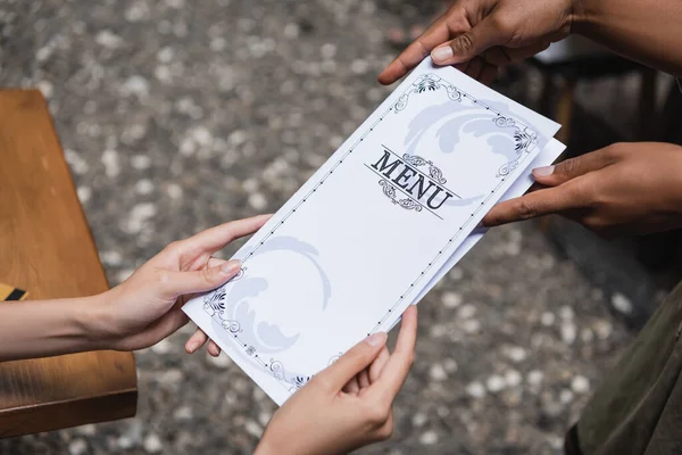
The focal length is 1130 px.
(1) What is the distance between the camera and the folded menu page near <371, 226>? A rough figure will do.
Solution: About 0.78 metres
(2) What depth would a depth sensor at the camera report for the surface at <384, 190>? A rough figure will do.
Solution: About 0.79 metres
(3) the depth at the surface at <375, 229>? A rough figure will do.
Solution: About 0.78 metres
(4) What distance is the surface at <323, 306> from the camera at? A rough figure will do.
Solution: About 0.76 metres
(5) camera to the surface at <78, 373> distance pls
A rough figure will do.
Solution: About 0.78 metres
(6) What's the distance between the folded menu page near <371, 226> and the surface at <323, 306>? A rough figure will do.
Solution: About 0.07 metres
